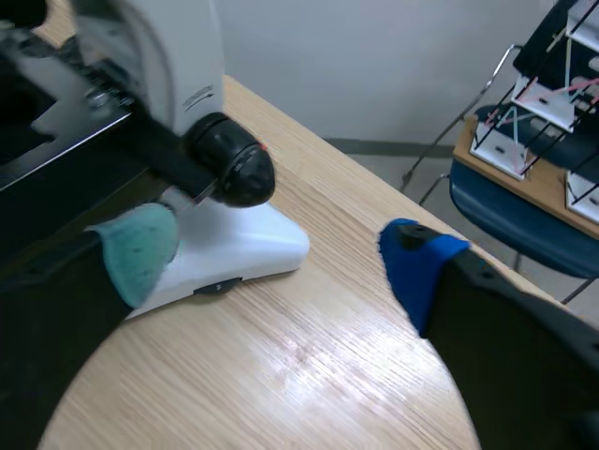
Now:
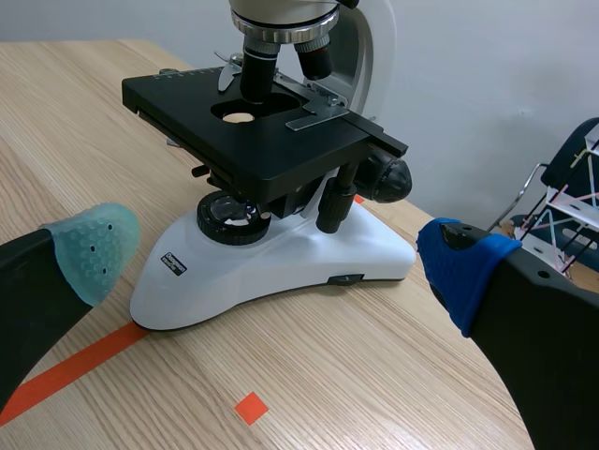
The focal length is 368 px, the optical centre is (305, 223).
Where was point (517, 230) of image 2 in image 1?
[480, 126]
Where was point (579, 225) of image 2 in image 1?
[546, 121]
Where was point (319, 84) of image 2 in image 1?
[97, 55]
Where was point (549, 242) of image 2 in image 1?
[513, 140]
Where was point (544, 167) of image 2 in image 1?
[518, 49]
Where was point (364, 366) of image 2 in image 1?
[235, 396]
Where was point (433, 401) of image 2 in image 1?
[313, 426]
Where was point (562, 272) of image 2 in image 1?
[521, 175]
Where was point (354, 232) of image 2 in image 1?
[222, 231]
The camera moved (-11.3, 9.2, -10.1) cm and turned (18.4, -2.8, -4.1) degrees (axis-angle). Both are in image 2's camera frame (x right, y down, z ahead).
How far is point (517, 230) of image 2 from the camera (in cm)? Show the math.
In image 1: (480, 126)
Lens distortion: small
Without the rotation = (480, 126) rotated by (-18.4, 2.8, 4.1) degrees = (500, 259)
Disparity in y = 259 - 230 = 29 px
Pixels from centre = 259 - 223 = 36 px
Depth = (focal length * move down - pixels from centre * move ahead) / disparity = (368 * 9.2 - 36 * (-10.1)) / 29 = (3385.6 - (-363.6)) / 29 = 3749.2 / 29 = 129.3 cm
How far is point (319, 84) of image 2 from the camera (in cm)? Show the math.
In image 1: (97, 55)
Lens distortion: small
Without the rotation = (97, 55) rotated by (-18.4, 2.8, 4.1) degrees = (144, 174)
Disparity in x = 144 - 319 = -175 px
Pixels from centre = 144 - 305 = -161 px
Depth = (focal length * move right - pixels from centre * move ahead) / disparity = (368 * (-11.3) - (-161) * (-10.1)) / (-175) = (-4158.4 - 1626.1) / (-175) = -5784.5 / (-175) = 33.1 cm
